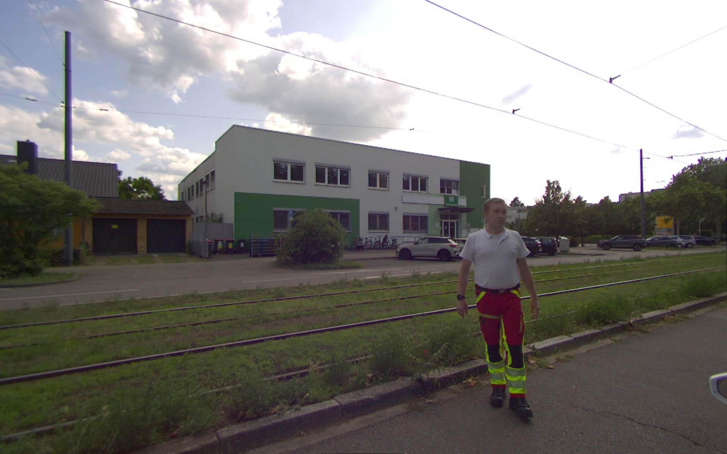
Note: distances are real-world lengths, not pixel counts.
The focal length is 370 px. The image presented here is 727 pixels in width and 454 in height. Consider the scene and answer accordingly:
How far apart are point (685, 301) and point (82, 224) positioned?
92.8ft

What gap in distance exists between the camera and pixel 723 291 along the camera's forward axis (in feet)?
28.8

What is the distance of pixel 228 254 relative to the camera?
2458cm

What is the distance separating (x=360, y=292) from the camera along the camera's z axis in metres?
9.15

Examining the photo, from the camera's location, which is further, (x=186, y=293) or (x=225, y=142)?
(x=225, y=142)

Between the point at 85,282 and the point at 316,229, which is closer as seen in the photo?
the point at 85,282

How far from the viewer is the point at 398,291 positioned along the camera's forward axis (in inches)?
365

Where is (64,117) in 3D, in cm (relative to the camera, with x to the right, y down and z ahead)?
(-1477, -531, 1827)

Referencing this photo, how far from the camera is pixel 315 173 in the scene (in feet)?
124

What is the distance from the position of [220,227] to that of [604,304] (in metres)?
26.0

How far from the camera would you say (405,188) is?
121 feet

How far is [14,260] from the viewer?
13.9 metres

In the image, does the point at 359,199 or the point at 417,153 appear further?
the point at 417,153

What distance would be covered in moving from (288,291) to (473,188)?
36926mm

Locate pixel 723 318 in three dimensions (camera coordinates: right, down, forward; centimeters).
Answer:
(610, 145, 636)

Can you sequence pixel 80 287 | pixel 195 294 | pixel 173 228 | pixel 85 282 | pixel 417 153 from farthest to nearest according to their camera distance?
1. pixel 417 153
2. pixel 173 228
3. pixel 85 282
4. pixel 80 287
5. pixel 195 294

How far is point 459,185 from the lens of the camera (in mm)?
41322

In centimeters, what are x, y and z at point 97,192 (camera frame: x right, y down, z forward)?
(-1905, -258, 2639)

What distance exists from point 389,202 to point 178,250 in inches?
733

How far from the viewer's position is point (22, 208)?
1309cm

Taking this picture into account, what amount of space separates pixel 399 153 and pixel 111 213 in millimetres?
24174

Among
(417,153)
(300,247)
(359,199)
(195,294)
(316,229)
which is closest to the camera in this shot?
(195,294)

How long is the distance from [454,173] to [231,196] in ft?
78.6
